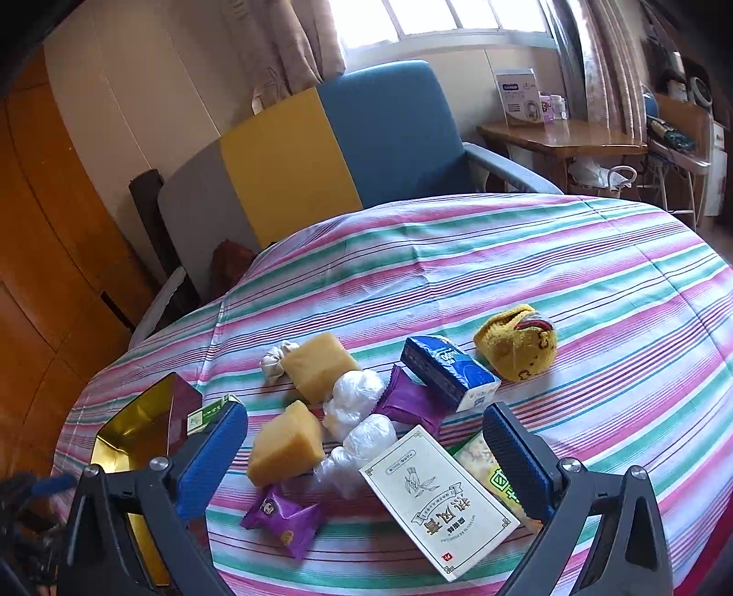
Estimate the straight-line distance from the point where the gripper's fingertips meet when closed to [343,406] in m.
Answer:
0.11

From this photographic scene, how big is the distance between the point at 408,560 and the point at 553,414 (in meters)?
0.16

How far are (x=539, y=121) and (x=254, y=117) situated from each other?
1.00m

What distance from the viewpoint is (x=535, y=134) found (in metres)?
0.64

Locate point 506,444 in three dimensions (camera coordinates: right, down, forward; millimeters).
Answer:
(50, 44, 84)

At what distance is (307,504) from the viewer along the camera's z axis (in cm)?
20.1

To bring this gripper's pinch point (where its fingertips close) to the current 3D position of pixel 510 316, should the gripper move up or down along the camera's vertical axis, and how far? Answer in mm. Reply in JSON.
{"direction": "up", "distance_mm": 40}

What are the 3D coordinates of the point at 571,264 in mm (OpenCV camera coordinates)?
(261, -71, 280)

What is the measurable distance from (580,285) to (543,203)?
7.69 inches

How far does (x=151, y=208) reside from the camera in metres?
0.89

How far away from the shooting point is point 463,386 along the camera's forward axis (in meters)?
0.19

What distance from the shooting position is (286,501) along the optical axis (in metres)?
0.18

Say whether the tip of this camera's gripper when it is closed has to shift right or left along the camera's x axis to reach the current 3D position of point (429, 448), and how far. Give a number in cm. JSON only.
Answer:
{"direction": "right", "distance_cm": 4.0}

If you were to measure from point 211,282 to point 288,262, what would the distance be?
74.7 cm

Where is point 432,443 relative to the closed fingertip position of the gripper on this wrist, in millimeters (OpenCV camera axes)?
(42, 41, 35)

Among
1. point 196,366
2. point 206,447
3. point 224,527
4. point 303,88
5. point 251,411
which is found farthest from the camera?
point 303,88

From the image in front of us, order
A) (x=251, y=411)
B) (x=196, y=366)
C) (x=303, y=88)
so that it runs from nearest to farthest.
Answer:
(x=251, y=411)
(x=196, y=366)
(x=303, y=88)

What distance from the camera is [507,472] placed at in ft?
0.26

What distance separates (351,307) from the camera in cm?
36.2

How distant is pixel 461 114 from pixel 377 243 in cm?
96.7

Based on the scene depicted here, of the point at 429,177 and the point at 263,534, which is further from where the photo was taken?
the point at 429,177

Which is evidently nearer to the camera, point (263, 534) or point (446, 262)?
point (263, 534)

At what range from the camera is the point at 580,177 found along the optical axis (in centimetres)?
62.3

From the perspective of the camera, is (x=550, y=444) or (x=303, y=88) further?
(x=303, y=88)

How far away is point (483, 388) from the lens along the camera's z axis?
19.3 centimetres

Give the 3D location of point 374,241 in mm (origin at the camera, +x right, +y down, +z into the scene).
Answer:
(14, -111, 386)

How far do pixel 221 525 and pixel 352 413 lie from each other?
0.18 m
